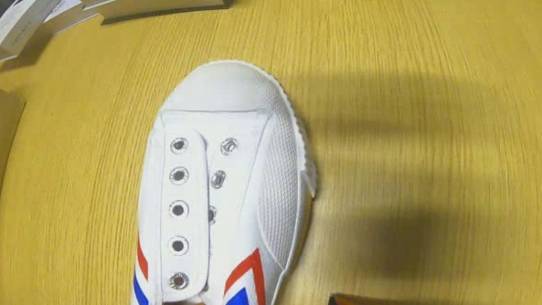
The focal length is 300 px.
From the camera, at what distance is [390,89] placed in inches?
7.31

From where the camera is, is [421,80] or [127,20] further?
[127,20]

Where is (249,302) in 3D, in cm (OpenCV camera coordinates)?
(-0.9, 7.2, 11.2)

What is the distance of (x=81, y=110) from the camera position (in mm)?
244

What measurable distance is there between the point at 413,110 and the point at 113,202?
0.220 m

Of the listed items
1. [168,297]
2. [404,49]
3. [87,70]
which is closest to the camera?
[168,297]

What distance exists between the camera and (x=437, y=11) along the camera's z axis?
207mm

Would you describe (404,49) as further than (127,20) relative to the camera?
No

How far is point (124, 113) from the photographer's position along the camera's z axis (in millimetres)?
227

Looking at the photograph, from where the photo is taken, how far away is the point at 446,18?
7.96 inches

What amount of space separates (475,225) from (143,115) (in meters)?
0.247

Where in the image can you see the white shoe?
(222, 212)

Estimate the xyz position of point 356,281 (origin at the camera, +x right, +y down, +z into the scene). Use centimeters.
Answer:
(4.7, 8.0, 14.5)

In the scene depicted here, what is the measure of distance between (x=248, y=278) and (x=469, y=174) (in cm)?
14.5

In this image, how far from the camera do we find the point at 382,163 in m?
0.168

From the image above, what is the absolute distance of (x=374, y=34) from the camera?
20.6 cm

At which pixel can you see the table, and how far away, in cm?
(477, 212), 14.5 cm

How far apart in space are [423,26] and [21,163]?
0.414 meters

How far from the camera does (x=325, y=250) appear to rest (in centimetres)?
15.5
